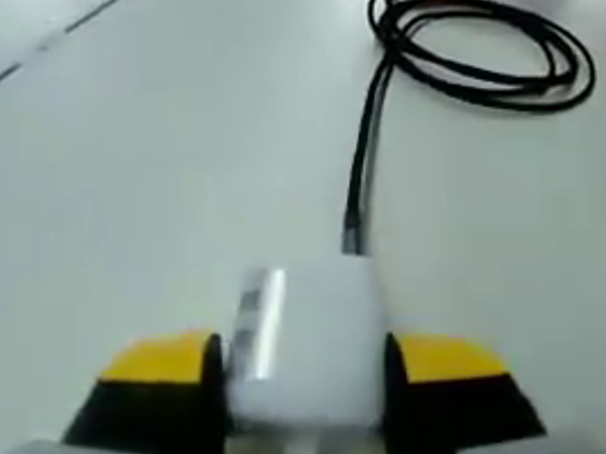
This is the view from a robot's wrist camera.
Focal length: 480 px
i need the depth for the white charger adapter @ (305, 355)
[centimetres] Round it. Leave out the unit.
10
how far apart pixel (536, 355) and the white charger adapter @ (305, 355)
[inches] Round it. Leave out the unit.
3
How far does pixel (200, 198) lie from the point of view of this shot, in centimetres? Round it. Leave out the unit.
19
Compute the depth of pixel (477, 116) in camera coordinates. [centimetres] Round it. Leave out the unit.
23
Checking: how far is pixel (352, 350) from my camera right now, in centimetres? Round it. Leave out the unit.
10
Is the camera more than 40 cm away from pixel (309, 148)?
nope
